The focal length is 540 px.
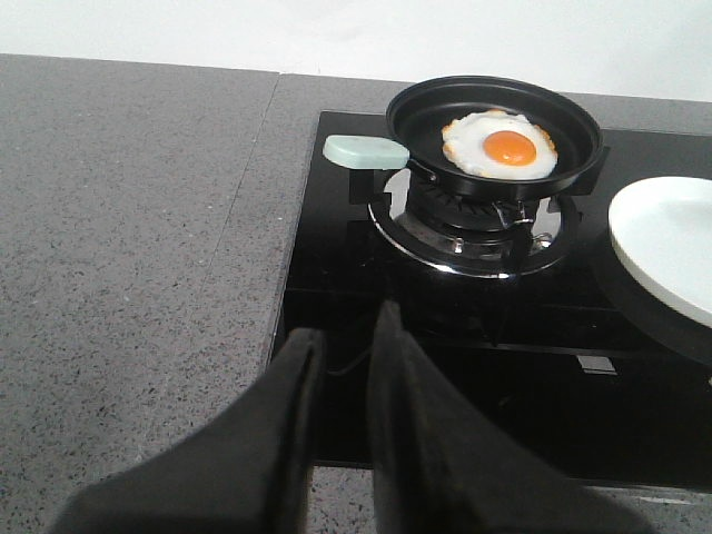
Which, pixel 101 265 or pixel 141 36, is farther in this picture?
pixel 141 36

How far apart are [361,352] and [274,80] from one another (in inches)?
16.94

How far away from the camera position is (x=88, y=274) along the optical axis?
0.407 metres

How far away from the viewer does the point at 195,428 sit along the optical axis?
12.59 inches

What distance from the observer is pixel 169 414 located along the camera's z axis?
0.323m

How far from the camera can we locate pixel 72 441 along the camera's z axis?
1.008ft

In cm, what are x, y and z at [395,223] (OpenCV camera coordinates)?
(3.2, -1.6, 44.5)

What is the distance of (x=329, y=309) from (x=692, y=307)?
0.246 m

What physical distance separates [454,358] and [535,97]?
0.251 meters

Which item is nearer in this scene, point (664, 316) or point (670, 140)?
point (664, 316)

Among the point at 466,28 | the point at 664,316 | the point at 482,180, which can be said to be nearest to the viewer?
the point at 482,180

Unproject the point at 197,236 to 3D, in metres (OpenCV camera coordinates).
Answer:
(-0.130, -0.005, 0.445)

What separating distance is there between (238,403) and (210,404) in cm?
26.2

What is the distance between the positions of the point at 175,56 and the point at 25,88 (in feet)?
0.568

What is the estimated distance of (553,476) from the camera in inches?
2.67

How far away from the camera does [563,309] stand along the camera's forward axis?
0.394 m

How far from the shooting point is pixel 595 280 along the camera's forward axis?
41.9cm

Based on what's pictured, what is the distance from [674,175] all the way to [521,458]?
0.558m

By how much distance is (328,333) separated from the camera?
37.0 centimetres

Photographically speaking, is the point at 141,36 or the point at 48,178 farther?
the point at 141,36

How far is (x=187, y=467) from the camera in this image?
0.066 metres

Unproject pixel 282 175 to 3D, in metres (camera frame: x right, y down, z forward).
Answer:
(-0.071, -0.064, 0.520)

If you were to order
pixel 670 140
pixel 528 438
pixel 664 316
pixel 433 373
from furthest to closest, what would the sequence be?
pixel 670 140 > pixel 664 316 > pixel 528 438 > pixel 433 373
